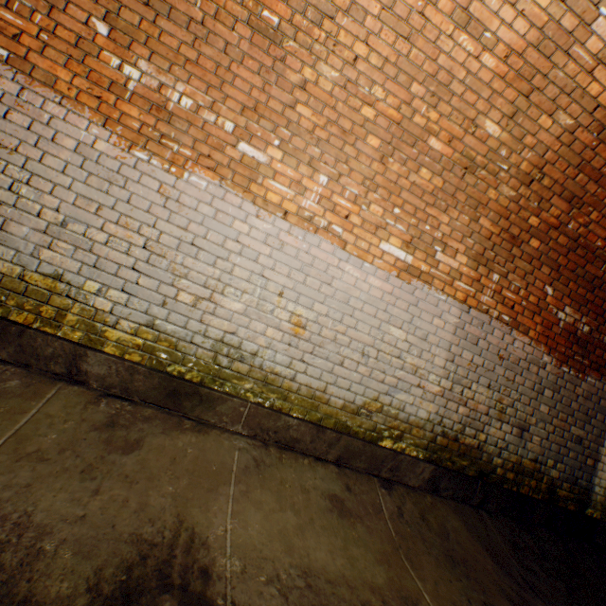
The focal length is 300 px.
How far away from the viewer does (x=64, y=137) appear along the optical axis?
227 cm

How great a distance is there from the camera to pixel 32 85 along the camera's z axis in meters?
2.22

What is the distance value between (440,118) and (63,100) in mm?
3176

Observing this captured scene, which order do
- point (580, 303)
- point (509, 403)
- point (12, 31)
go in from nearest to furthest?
point (12, 31) < point (509, 403) < point (580, 303)

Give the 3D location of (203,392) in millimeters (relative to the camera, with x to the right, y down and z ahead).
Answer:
(-777, 696, 2357)

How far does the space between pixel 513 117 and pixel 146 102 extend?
3.31m

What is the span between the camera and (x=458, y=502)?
2.89 m

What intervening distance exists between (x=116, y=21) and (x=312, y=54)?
1.55 meters

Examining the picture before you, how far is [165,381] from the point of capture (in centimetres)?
229

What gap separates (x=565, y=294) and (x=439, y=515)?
9.61 ft

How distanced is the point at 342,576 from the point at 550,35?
14.1 ft

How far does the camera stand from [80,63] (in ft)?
7.54

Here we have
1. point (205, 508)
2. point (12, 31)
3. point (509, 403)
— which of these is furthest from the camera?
point (509, 403)

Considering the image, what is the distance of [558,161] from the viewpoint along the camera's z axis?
3107 millimetres

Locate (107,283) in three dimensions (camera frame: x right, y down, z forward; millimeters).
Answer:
(-1486, -148, 2303)

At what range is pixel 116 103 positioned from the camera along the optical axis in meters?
2.37

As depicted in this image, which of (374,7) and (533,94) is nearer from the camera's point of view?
(374,7)

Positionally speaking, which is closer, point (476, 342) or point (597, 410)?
point (476, 342)

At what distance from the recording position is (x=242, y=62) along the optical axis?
8.40 feet

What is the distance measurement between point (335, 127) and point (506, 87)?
1.60 meters

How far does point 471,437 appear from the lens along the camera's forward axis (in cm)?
320

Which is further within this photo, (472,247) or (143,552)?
(472,247)

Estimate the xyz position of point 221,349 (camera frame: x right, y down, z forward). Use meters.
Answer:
(-0.68, 0.39, 2.52)
